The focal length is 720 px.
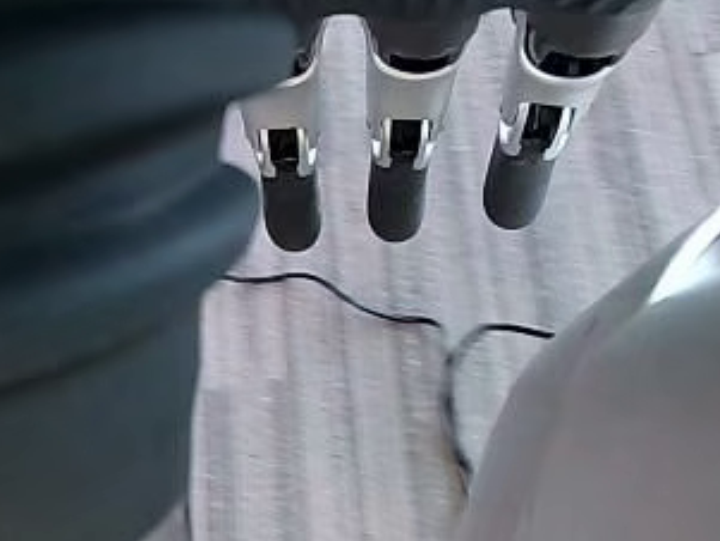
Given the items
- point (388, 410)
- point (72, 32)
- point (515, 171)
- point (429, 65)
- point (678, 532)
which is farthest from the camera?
point (388, 410)

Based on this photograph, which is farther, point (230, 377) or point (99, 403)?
point (230, 377)

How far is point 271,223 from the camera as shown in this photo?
0.175 m

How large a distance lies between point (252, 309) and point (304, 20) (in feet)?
1.983

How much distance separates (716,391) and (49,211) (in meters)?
0.099

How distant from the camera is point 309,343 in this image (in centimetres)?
65.3

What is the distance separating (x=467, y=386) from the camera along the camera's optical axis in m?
0.594

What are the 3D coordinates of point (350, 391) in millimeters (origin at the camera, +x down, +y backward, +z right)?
(106, -629, -9)

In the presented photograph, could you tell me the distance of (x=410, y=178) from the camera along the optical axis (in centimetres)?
18.2

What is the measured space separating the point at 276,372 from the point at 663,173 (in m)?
0.371

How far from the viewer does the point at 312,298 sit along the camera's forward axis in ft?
2.179

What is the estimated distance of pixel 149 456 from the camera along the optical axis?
62mm

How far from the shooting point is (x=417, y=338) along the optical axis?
0.620 metres

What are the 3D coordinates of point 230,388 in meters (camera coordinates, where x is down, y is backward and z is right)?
(0.111, -0.670, -0.121)

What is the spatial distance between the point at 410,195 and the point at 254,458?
0.505 m

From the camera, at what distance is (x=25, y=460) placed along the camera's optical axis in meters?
0.054

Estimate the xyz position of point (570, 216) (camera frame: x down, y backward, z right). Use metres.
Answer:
(-0.045, -0.609, 0.175)

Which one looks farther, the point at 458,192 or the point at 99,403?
the point at 458,192

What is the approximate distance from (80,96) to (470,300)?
0.574 m

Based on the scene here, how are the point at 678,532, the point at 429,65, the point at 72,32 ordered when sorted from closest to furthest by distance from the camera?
the point at 72,32 → the point at 678,532 → the point at 429,65

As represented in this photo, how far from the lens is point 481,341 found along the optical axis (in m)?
0.600

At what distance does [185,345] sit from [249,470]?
0.611 metres

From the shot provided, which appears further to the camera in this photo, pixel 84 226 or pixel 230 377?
pixel 230 377
